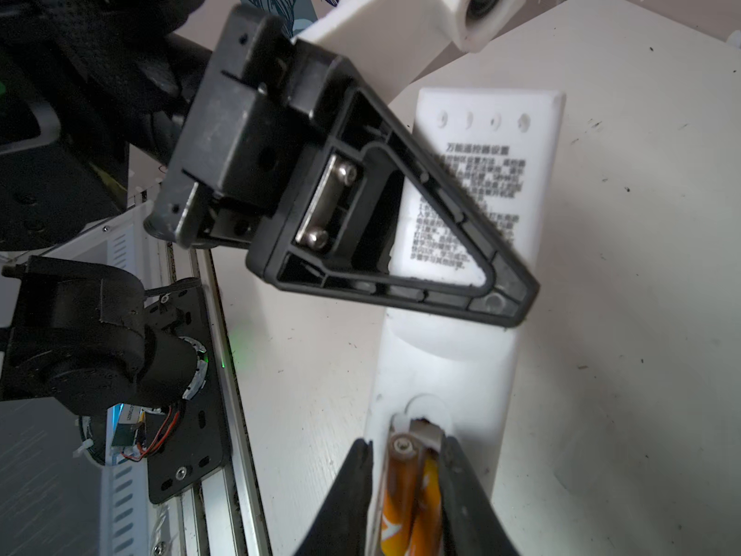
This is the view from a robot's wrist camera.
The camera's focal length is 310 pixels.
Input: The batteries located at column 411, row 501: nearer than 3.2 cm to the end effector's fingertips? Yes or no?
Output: yes
